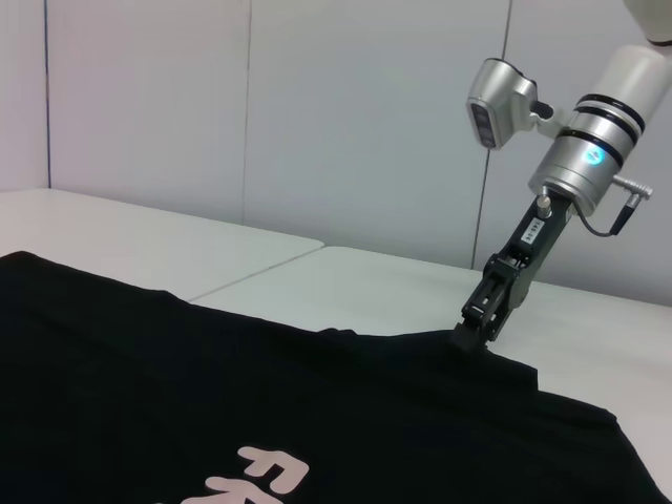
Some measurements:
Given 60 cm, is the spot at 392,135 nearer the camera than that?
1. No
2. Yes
1
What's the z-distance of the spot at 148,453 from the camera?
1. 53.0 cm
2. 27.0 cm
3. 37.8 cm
3
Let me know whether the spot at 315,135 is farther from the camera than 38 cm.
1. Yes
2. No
1
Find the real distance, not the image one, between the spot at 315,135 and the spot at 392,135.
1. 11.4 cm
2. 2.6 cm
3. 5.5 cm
1
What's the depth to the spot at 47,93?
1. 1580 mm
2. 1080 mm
2
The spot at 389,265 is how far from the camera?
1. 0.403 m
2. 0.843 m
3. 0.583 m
2
